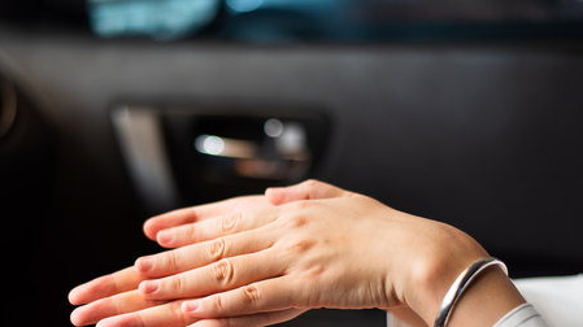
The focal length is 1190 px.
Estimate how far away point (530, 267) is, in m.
1.02
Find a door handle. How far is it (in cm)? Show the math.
Pixel: (262, 153)
Edges: (195, 148), (309, 152)
Apparent span = sqrt((309 - 195)**2 + (152 - 148)**2) = 114 px
Real span ~ 10.3 cm
Distance = focal length * real span / apparent span = 1190 * 10.3 / 114 = 107.5 cm
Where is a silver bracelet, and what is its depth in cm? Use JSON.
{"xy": [457, 293], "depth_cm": 62.5}
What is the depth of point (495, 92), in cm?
97.4
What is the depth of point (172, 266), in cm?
68.2
